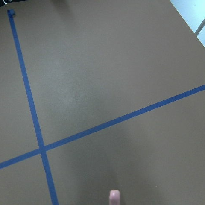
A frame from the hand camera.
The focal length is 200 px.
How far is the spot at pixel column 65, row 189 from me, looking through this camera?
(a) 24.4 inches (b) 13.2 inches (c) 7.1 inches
(b)
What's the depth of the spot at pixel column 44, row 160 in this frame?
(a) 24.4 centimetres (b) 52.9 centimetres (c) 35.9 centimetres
(c)
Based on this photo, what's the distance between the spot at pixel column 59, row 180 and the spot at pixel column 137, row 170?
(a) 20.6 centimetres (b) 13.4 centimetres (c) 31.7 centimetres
(b)
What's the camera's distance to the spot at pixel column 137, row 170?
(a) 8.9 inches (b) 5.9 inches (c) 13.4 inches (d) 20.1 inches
(c)
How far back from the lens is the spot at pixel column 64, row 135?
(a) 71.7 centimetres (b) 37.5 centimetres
(b)
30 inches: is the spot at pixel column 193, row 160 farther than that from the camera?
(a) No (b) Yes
(a)
